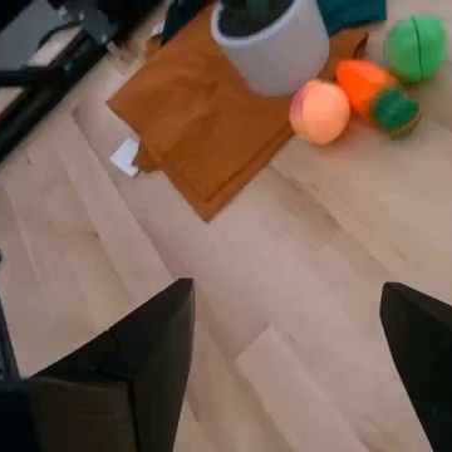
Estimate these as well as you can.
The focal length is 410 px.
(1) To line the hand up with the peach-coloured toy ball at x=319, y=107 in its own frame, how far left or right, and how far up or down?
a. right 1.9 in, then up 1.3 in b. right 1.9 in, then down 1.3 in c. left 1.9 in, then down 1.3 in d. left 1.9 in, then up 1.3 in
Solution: a. right 1.9 in, then up 1.3 in
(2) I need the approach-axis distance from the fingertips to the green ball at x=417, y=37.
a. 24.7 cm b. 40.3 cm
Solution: a. 24.7 cm
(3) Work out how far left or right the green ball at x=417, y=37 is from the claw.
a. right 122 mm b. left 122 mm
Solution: a. right 122 mm
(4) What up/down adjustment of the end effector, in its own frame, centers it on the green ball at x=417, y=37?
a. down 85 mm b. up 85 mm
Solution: b. up 85 mm
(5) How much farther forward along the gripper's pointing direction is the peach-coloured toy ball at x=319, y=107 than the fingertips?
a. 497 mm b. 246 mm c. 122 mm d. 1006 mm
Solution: b. 246 mm
